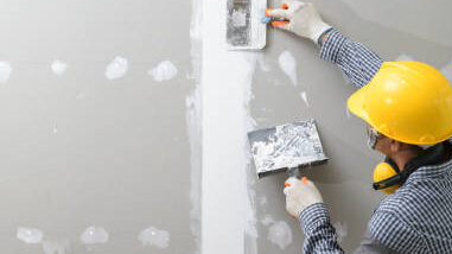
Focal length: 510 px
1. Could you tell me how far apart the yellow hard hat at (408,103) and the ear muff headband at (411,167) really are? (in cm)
15.3 centimeters
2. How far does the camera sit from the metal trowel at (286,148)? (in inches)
56.4 inches
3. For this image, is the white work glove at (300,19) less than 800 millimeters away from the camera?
nope
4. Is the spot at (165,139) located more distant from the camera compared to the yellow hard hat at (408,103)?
yep
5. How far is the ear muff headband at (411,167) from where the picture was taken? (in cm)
115.4 centimeters
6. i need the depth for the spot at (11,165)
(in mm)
1476 millimeters
